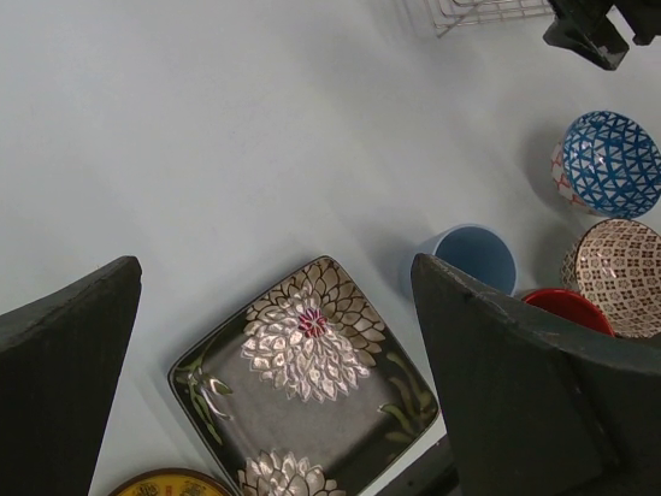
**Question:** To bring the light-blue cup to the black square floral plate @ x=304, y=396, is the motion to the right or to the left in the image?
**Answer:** left

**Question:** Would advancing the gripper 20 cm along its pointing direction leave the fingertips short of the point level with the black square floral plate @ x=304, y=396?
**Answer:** No

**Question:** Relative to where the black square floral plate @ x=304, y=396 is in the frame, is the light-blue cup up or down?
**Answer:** up

